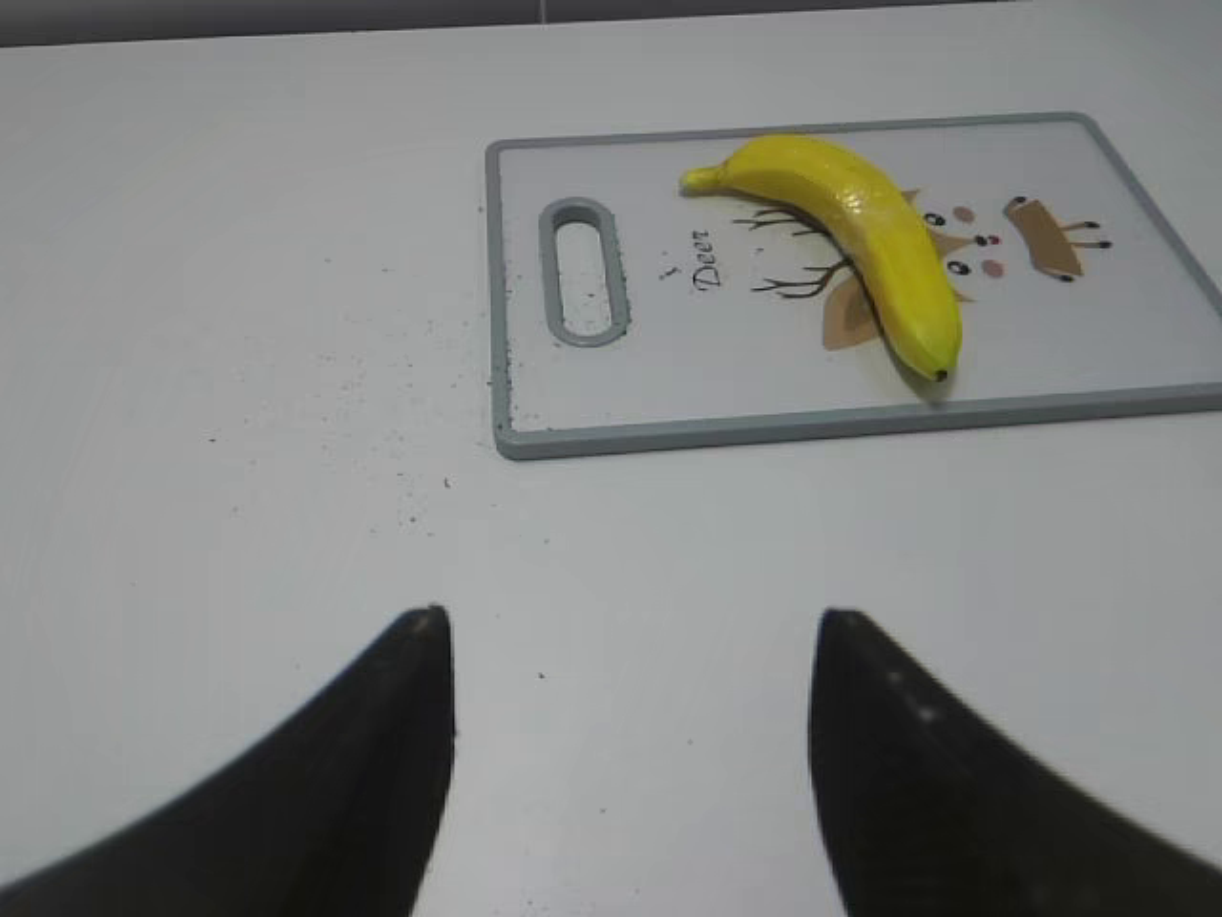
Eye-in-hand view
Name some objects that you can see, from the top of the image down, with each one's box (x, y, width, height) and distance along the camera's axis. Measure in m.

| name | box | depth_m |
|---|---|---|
| white cutting board | [489, 115, 733, 343] | 0.458 |
| yellow banana | [682, 136, 280, 244] | 0.439 |

